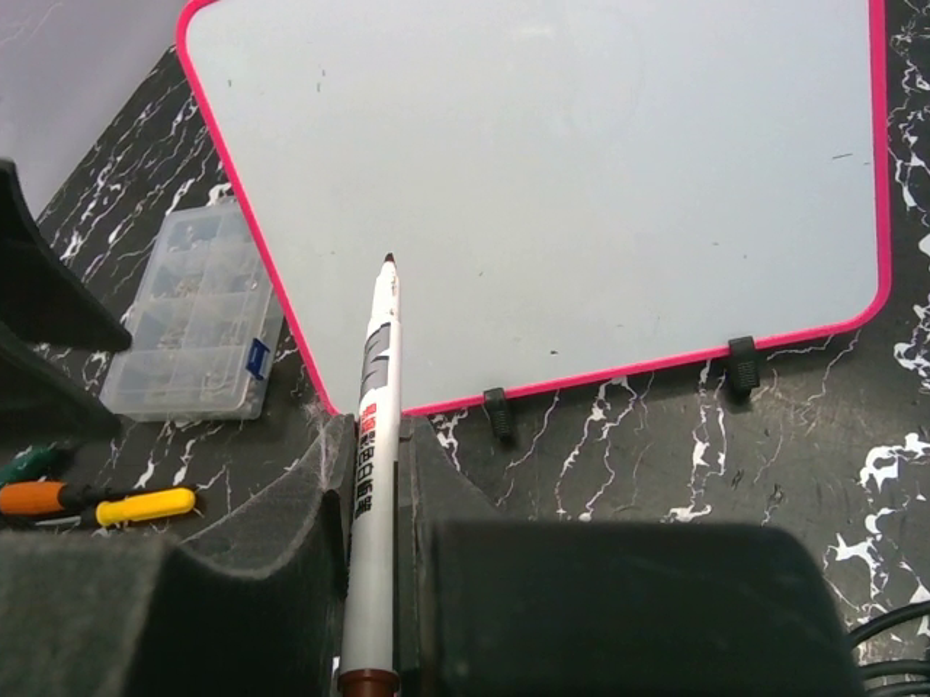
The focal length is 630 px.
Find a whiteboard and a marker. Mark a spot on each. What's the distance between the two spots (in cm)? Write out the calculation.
Whiteboard: pixel (605, 159), depth ~ 33.8 cm
Marker: pixel (382, 384), depth ~ 15.1 cm
Gap across the image ~ 15.8 cm
Depth gap = 33.8 - 15.1 = 18.7 cm
Straight-line distance = sqrt(gap across the image**2 + depth gap**2) = sqrt(15.8**2 + 18.7**2) = 24.5 cm
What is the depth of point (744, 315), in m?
0.364
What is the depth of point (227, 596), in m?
0.047
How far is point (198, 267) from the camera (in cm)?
53.8
